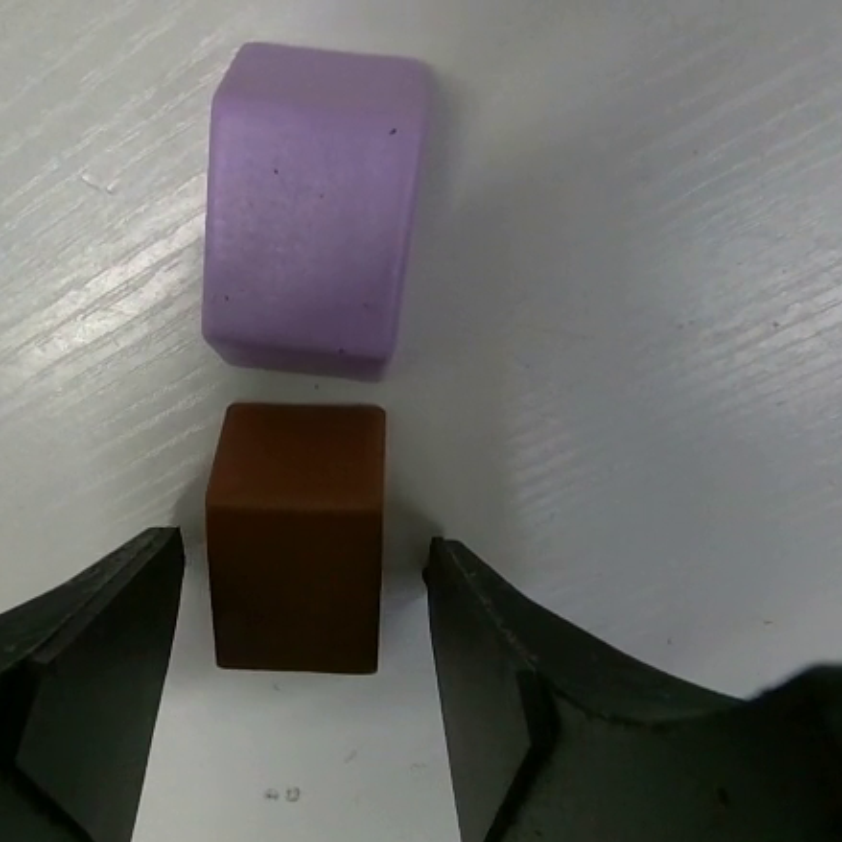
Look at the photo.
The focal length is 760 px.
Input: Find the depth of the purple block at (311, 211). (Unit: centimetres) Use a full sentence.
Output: From the viewpoint of this photo, the purple block at (311, 211) is 10.5 centimetres away.
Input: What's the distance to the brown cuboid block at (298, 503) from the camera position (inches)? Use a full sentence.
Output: Relative to the camera, the brown cuboid block at (298, 503) sits at a depth of 4.8 inches.
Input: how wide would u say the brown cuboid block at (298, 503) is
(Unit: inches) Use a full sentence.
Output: Measured across, the brown cuboid block at (298, 503) comes to 1.1 inches.
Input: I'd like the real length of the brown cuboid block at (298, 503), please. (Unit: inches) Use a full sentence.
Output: End to end, the brown cuboid block at (298, 503) spans about 1.9 inches.
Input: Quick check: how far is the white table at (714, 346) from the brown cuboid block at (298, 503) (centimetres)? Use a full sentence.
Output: The segment joining the white table at (714, 346) and the brown cuboid block at (298, 503) has a length of 7.9 centimetres.
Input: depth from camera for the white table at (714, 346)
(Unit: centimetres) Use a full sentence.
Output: The range from the camera to the white table at (714, 346) is 13.3 centimetres.
